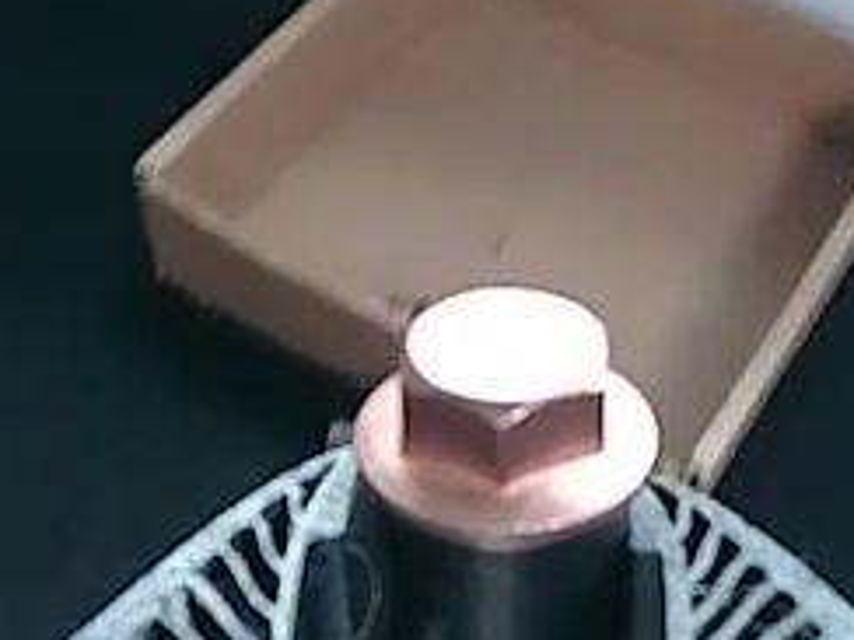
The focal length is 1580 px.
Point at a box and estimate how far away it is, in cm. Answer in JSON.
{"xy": [519, 96], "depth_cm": 47.6}
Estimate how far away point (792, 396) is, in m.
0.430
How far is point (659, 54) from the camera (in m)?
0.490
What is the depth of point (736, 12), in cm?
46.7
